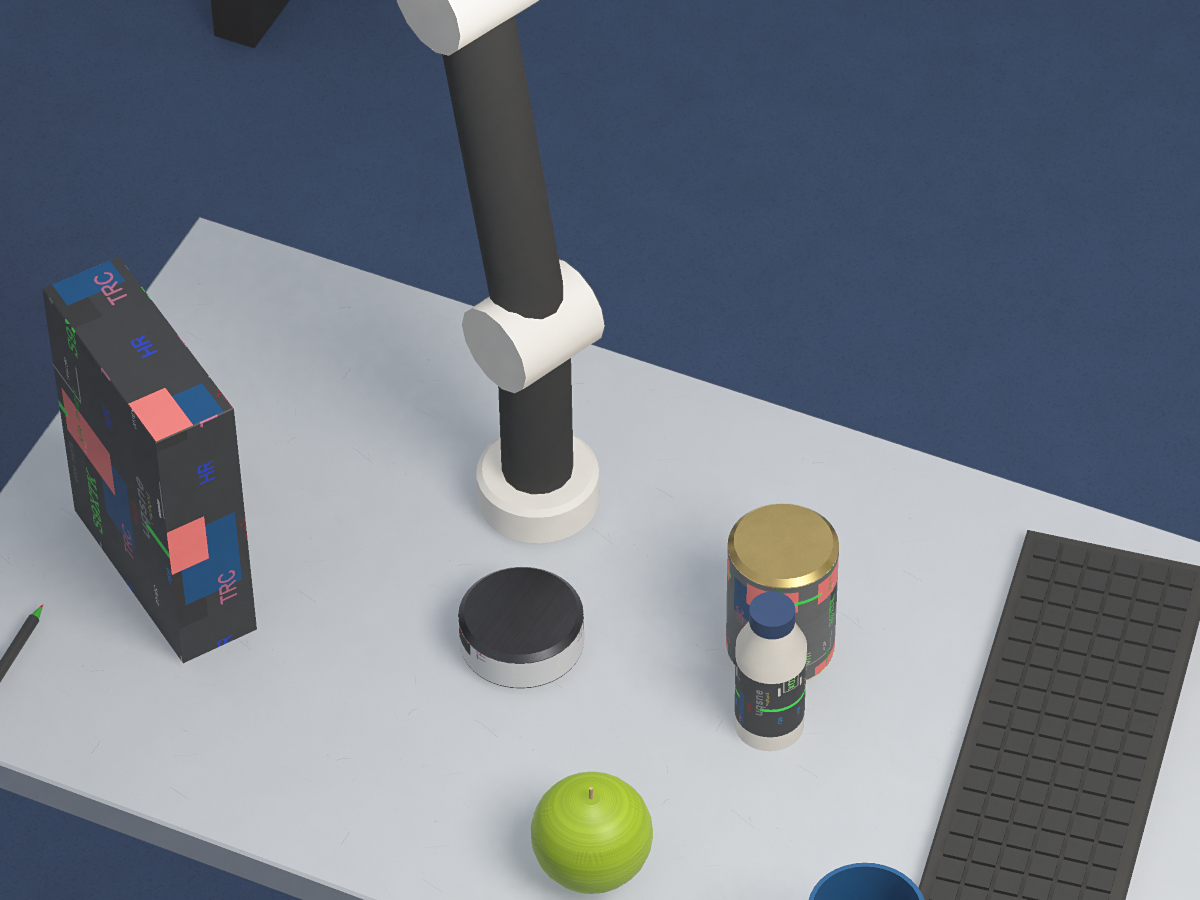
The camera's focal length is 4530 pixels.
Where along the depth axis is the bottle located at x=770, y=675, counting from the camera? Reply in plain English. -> The bottle located at x=770, y=675 has a depth from the camera of 2.96 m.
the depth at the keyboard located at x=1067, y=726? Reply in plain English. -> By my estimate, the keyboard located at x=1067, y=726 is 3.02 m from the camera.
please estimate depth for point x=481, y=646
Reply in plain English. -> From the viewpoint of this photo, point x=481, y=646 is 3.04 m away.
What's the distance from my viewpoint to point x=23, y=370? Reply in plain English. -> From where the picture was taken, point x=23, y=370 is about 4.14 m away.
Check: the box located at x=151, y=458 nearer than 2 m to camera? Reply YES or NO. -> NO
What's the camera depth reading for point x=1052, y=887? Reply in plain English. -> Point x=1052, y=887 lies at roughly 2.93 m from the camera.
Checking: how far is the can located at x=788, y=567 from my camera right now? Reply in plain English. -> The depth of the can located at x=788, y=567 is 2.99 m.
